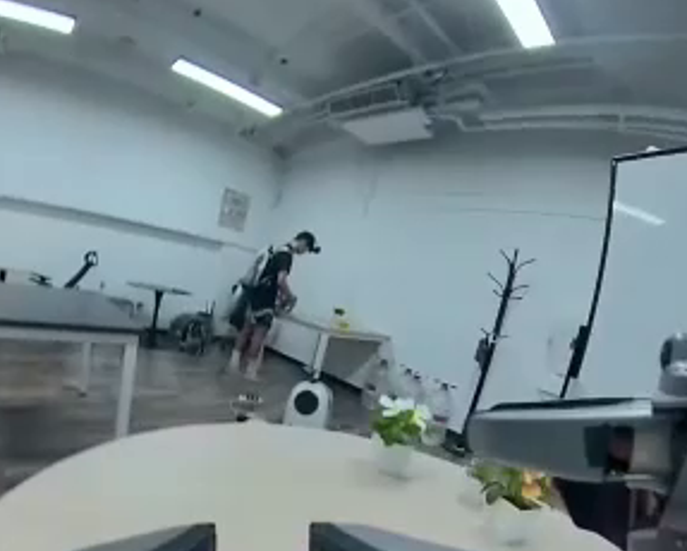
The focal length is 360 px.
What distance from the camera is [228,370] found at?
3.61m

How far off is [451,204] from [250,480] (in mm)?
3569

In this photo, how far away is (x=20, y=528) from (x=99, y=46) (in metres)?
4.53

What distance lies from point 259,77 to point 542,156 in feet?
9.42

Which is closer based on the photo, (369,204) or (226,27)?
(226,27)

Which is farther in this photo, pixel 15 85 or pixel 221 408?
pixel 15 85

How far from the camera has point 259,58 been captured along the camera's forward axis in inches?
143.72

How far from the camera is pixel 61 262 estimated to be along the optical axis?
11.243 feet

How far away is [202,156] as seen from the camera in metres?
4.58

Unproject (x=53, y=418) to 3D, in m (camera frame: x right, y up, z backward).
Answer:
(-1.687, -0.794, -1.574)

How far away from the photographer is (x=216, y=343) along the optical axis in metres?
4.65

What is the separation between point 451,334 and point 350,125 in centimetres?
235.9

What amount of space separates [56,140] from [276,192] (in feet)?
10.28

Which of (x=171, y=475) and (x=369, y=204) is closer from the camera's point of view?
(x=171, y=475)

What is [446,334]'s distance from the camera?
3.39 meters

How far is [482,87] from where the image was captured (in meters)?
3.04

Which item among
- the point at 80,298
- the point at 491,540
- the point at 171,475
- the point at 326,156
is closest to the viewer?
the point at 171,475

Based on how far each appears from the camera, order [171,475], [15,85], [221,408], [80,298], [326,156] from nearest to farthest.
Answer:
[171,475], [80,298], [221,408], [15,85], [326,156]

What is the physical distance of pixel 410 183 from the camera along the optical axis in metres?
4.06

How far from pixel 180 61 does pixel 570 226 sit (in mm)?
3515

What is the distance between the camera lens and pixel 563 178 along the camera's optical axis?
300.5 centimetres

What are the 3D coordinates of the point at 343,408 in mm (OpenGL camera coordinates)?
(30, -1249, -3299)

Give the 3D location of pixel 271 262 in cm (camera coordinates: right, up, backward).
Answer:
(-68.0, 13.8, -346.0)
